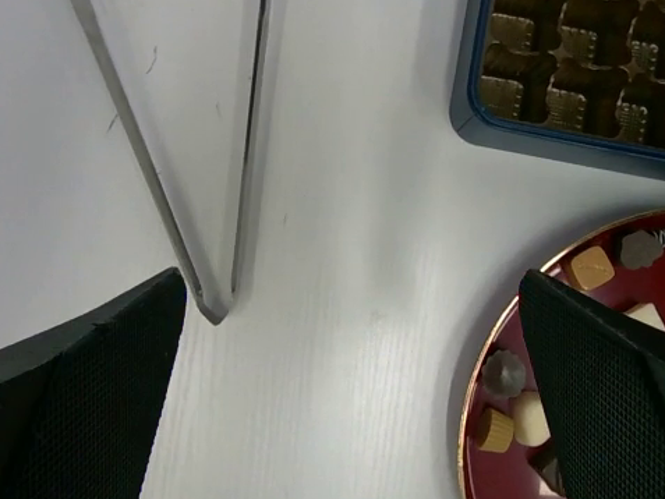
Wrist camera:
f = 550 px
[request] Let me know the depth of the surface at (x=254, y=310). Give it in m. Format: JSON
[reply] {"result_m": 0.353}
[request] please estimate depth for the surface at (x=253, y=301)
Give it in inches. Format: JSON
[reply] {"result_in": 13.9}
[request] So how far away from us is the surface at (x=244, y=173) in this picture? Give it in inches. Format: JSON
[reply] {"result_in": 13.9}
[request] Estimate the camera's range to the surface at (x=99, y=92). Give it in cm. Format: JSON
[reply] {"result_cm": 35.4}
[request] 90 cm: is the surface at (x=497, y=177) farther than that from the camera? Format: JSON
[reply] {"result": false}
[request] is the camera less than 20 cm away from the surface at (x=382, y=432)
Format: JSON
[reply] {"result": false}
